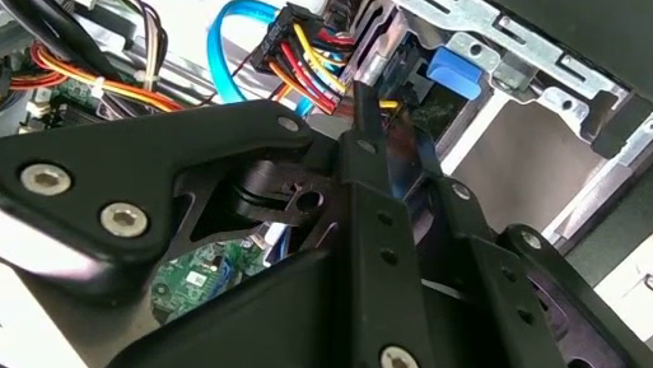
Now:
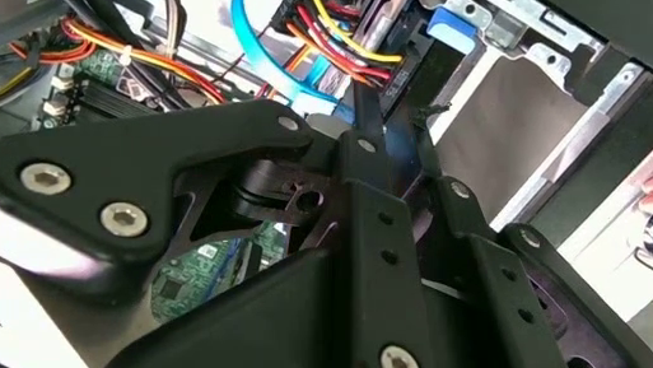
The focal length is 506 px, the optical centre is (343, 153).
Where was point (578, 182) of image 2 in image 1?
[597, 238]
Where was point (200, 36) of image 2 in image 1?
[185, 57]
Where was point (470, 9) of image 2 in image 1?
[475, 50]
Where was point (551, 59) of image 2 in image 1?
[567, 104]
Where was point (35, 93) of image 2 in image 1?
[11, 117]
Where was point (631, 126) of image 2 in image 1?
out of view
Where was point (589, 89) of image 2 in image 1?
[610, 140]
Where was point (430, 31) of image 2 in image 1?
[430, 74]
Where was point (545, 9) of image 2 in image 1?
[561, 53]
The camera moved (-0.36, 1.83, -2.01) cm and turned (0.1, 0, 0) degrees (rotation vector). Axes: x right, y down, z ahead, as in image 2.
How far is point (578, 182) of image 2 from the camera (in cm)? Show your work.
Same point in image 1: (597, 238)
Lens distortion: small
Corrected for the turn = (597, 238) rotated by (-0.1, 0, 0) degrees = (597, 239)
Shift in y = 239 - 182 = 57 px
Pixels from centre = 239 - 153 = 86 px
Depth = (focal length * move down - pixels from centre * move ahead) / shift = (506 * 1.83 - 86 * (-2.01)) / 57 = (925.98 - (-172.86)) / 57 = 1098.84 / 57 = 19.3 cm
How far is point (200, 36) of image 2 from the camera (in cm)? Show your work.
Same point in image 1: (185, 57)
Lens distortion: small
Corrected for the turn = (185, 57) rotated by (-0.1, 0, 0) degrees = (185, 58)
Shift in y = 58 - 36 = 22 px
Pixels from centre = 58 - 153 = -95 px
Depth = (focal length * move down - pixels from centre * move ahead) / shift = (506 * 1.83 - (-95) * (-2.01)) / 22 = (925.98 - 190.95) / 22 = 735.03 / 22 = 33.4 cm
